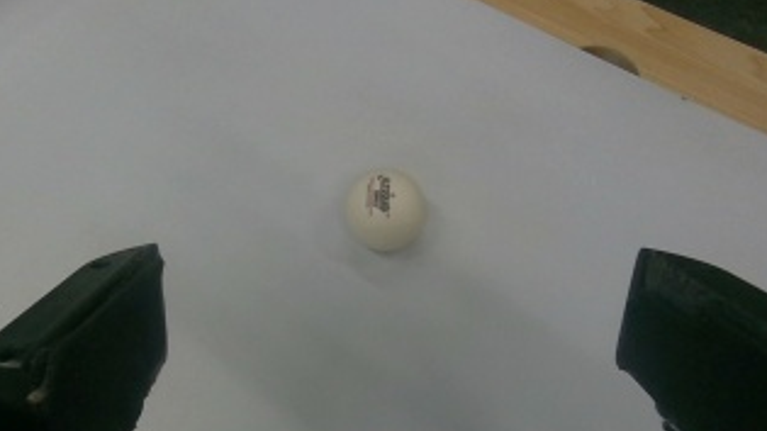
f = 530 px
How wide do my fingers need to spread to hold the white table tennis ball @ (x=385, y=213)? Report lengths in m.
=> The white table tennis ball @ (x=385, y=213) measures 0.036 m across.
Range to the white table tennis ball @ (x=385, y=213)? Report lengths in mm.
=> The range from the camera to the white table tennis ball @ (x=385, y=213) is 241 mm.
